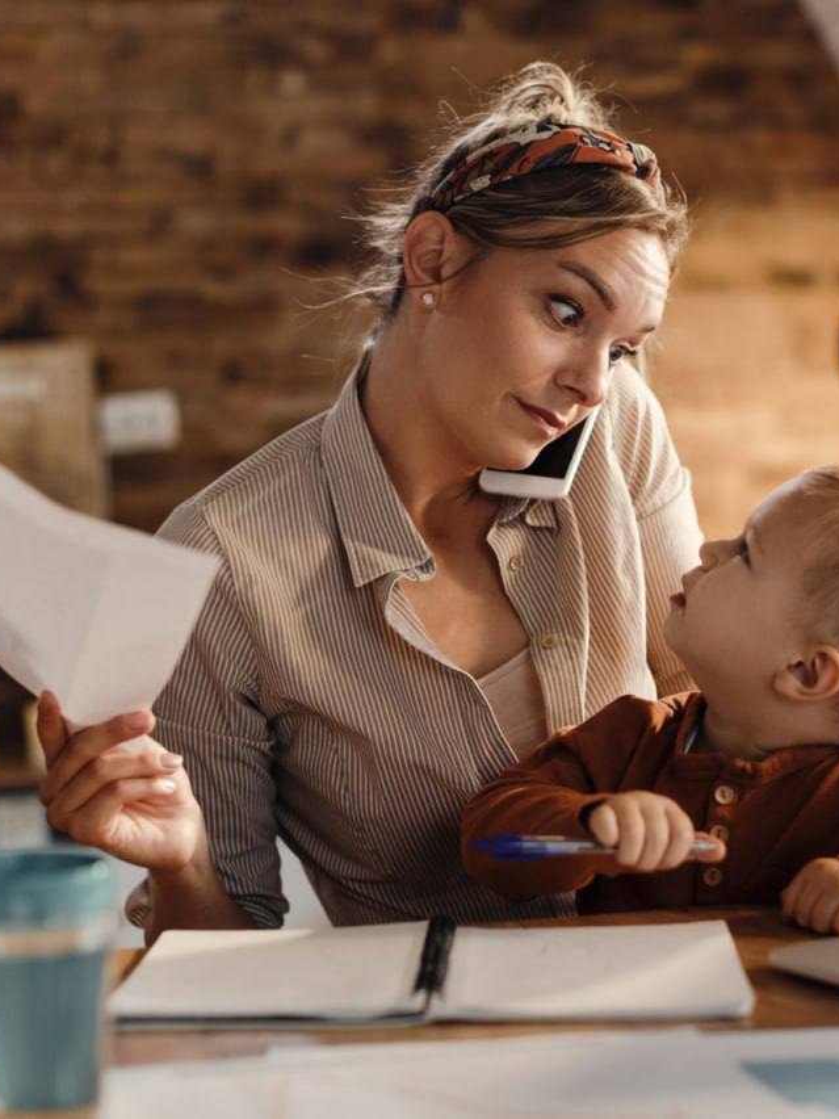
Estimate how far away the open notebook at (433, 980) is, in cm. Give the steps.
Opposite edges: (126, 976), (748, 976)
Real size ~ 35.2 cm
Size in the image = 748 - 126 = 622 px
Focal length ~ 1760 px
Distance = focal length * real size / size in the image = 1760 * 35.2 / 622 = 99.6 cm
